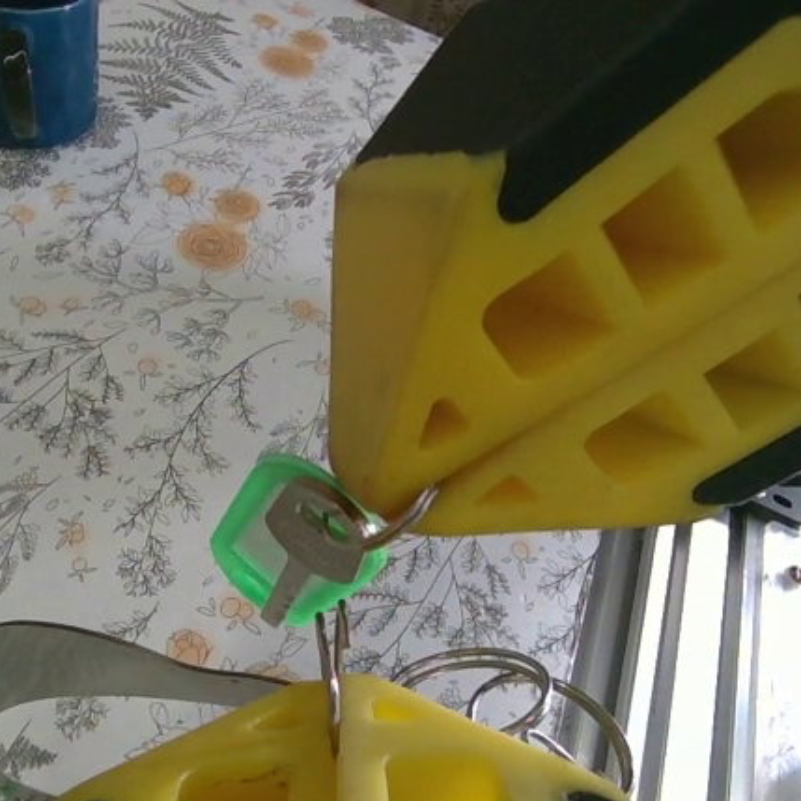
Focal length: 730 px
my fingertips and the blue mug: how far apart?
[A] 377 millimeters [B] 149 millimeters [C] 237 millimeters
[A]
Current distance from fingertips to the green key @ (252, 559)?
23 millimeters.
